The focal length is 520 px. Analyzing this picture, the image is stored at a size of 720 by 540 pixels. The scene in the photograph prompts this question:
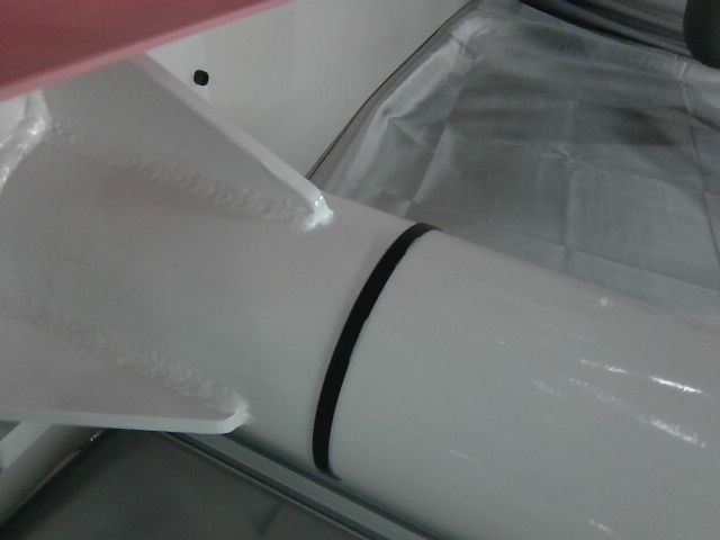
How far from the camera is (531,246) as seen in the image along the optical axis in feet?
1.973

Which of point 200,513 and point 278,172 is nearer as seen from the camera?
point 278,172

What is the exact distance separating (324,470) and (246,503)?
0.580ft

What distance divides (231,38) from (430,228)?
0.806 ft

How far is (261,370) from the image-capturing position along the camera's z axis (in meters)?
0.200

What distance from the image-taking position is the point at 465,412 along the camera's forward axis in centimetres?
18.5

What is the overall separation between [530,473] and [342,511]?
205 millimetres

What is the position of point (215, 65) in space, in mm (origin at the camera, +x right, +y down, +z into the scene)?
(-105, -147, 373)

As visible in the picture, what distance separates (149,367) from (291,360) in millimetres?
62

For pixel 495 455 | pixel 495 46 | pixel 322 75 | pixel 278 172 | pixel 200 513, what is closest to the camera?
pixel 495 455

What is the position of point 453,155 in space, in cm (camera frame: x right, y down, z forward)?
(12.6, -15.6, 70.7)

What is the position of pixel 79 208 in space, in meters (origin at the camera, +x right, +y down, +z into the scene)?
(-0.120, -0.026, 0.220)

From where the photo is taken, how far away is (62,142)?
8.88 inches

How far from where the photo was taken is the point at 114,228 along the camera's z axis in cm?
21.8

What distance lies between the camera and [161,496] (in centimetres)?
35.7

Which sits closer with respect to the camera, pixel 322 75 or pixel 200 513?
pixel 200 513

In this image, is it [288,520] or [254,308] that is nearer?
[254,308]

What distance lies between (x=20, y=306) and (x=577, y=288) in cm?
23.1

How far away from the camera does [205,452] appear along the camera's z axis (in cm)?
37.5

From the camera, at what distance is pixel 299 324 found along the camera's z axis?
0.196m

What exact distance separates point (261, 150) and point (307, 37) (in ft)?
1.052

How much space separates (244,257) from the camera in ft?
0.680

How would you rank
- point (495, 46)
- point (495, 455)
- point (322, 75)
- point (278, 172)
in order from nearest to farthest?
point (495, 455)
point (278, 172)
point (322, 75)
point (495, 46)
